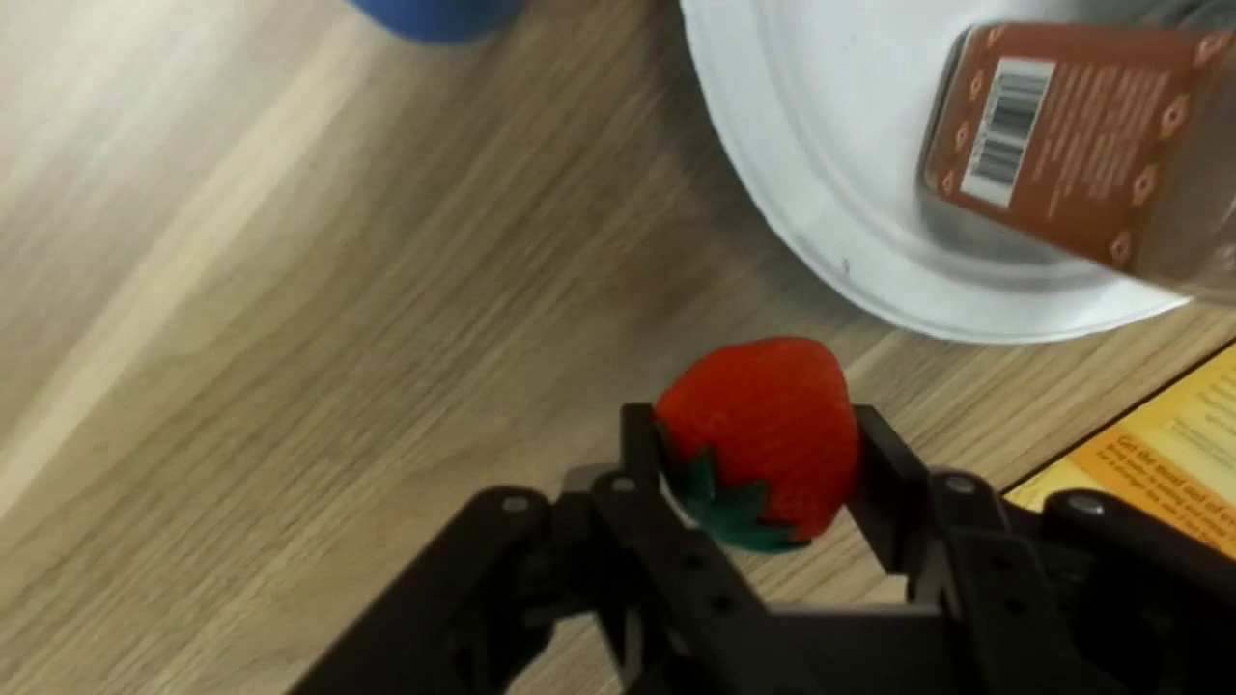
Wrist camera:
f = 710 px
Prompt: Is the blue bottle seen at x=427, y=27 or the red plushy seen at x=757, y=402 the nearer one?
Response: The blue bottle

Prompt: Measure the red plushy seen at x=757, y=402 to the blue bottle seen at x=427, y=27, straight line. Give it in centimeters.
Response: Approx. 8.8cm

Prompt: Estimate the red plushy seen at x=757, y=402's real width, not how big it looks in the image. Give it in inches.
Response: Approx. 1.6in

